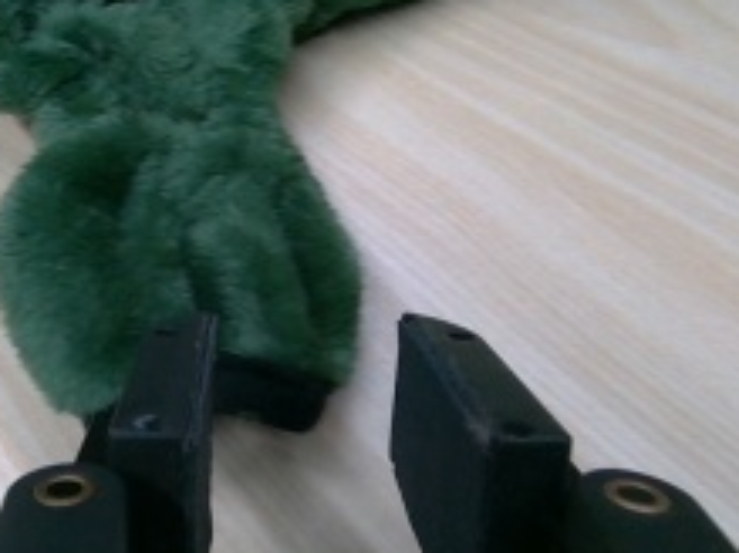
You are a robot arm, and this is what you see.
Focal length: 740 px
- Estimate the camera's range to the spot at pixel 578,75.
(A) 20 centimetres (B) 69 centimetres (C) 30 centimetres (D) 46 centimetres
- A
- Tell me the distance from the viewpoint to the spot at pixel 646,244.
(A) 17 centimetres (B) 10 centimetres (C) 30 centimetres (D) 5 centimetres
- A
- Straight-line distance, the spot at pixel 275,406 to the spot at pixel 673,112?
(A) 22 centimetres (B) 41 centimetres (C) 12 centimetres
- C
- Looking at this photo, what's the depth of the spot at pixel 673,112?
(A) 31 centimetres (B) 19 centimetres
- B
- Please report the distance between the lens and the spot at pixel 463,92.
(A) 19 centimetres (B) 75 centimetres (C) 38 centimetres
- A
